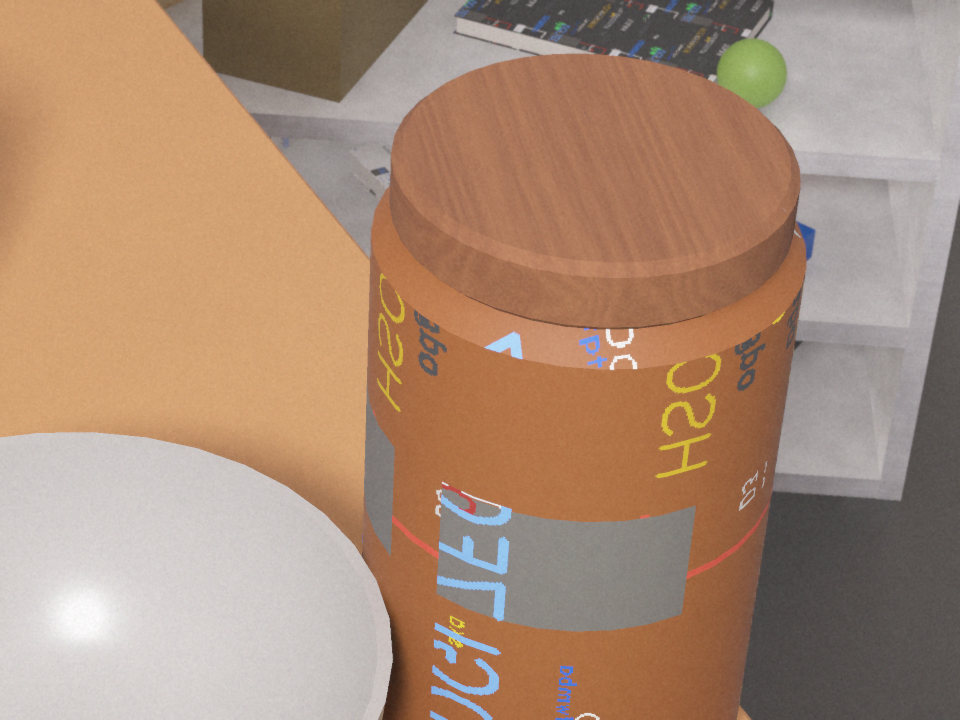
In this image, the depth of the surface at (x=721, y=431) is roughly 47.7 centimetres.
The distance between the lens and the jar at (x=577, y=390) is 46.1 centimetres.
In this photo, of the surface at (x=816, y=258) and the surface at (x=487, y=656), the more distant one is the surface at (x=816, y=258).
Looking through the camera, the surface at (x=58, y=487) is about 56.1 centimetres away.
